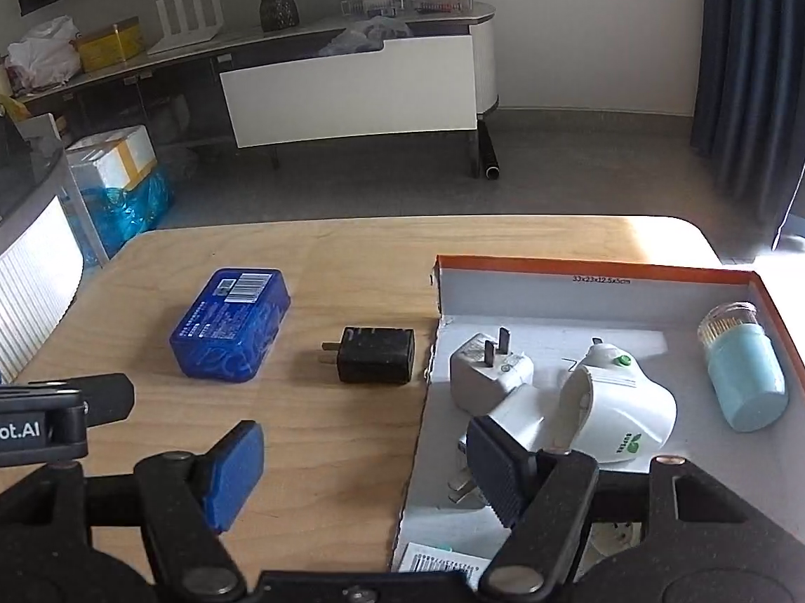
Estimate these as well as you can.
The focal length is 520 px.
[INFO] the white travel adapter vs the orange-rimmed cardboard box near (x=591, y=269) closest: the white travel adapter
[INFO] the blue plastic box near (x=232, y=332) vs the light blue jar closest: the light blue jar
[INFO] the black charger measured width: 4.6 cm
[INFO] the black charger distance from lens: 30.5 cm
